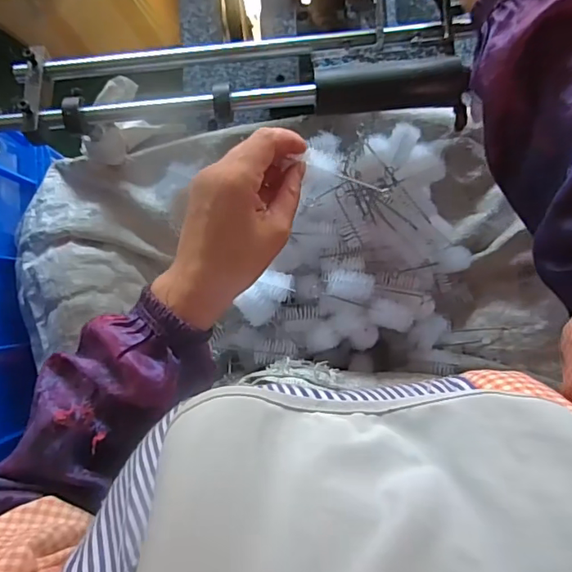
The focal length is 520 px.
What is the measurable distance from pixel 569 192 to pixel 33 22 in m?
1.07

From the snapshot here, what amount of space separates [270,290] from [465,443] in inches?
10.19

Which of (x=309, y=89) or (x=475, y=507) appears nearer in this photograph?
(x=475, y=507)

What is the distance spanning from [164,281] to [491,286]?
0.38m

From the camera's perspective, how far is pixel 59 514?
30.5cm

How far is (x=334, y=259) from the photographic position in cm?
49.0

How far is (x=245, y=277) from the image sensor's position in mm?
336

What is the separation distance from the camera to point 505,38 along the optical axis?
0.36m

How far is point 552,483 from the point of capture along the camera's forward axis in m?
0.20

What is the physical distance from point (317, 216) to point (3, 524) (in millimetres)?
351

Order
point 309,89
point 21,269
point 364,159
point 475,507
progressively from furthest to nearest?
point 21,269 > point 364,159 > point 309,89 > point 475,507

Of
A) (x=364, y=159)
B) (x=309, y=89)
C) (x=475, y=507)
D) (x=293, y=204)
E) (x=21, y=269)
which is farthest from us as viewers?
(x=21, y=269)

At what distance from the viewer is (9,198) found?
65.3cm

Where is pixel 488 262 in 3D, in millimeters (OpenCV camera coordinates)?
(210, -26, 570)

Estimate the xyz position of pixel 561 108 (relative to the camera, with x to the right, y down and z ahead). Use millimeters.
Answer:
(174, -114, 348)

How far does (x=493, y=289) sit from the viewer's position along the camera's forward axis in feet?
1.88

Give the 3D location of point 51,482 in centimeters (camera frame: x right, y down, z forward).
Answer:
(-14.9, 12.4, 31.4)

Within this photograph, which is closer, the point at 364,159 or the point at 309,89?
the point at 309,89

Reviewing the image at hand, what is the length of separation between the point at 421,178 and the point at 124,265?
309 millimetres

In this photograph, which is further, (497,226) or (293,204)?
(497,226)

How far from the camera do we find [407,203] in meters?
0.49

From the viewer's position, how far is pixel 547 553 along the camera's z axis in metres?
0.18

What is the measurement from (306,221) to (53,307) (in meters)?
0.29
